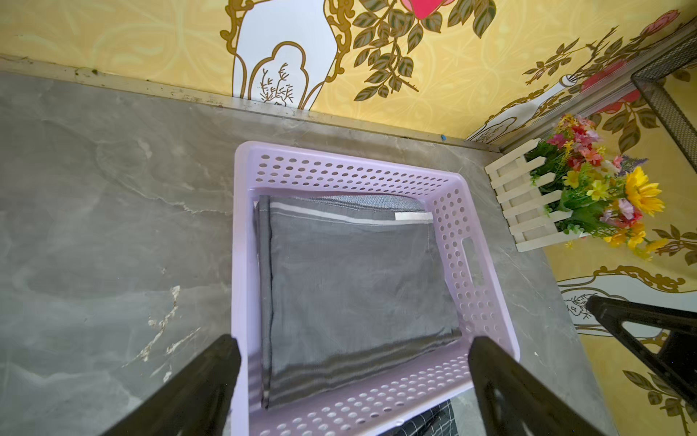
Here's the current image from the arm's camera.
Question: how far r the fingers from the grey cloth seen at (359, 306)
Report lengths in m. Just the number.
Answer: 0.212

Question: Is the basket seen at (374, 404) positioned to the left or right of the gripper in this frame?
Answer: right

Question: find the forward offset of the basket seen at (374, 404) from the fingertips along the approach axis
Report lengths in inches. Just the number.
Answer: 2.7

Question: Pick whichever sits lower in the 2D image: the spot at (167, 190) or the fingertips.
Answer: the fingertips

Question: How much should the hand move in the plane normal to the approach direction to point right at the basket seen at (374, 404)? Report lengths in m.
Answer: right: 0.023, then down: 0.172

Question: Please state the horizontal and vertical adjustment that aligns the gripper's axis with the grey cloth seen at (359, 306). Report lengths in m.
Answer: right: 0.012, then down: 0.144

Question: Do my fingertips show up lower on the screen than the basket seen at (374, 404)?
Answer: no

